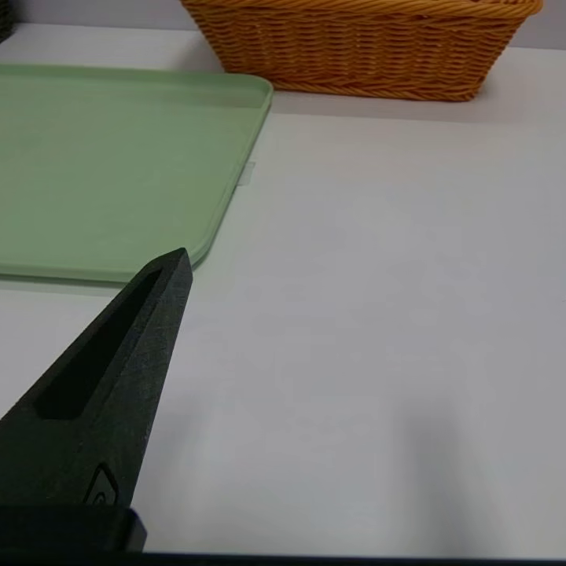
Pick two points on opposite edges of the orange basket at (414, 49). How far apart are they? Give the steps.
Actual size: about 23.6 cm
Edge pixels: (214, 50), (501, 50)
Size in pixels = 501 - 214 = 287 px
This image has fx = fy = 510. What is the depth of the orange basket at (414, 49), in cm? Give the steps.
Distance from the camera = focal length * actual size / size in pixels = 510 * 23.6 / 287 = 41.9 cm
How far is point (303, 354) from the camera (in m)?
0.23
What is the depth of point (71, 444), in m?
0.07
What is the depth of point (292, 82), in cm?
44.9
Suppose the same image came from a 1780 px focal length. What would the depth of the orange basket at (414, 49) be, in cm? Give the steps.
Distance from the camera = focal length * actual size / size in pixels = 1780 * 23.6 / 287 = 146.4 cm
